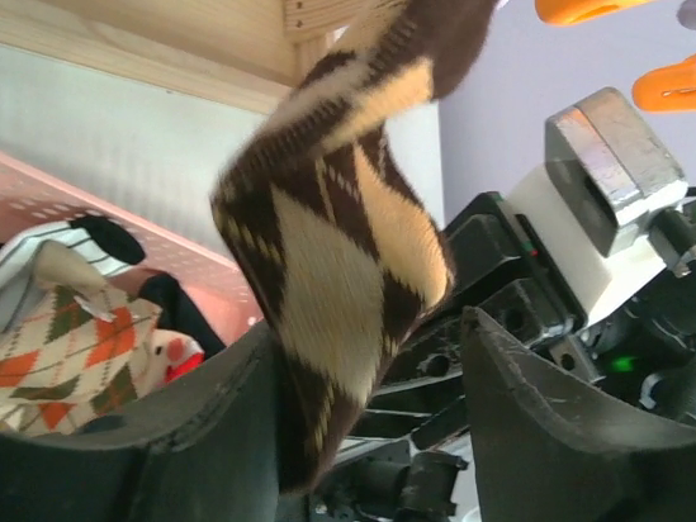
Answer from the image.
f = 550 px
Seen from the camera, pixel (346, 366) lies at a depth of 0.121 metres.
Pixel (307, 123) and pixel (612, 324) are 0.207 metres apart.
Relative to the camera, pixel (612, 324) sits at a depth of 0.251 metres.
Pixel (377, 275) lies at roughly 0.115 metres from the camera.
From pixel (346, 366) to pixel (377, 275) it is 0.022 metres.
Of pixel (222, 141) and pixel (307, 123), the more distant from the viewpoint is pixel (222, 141).
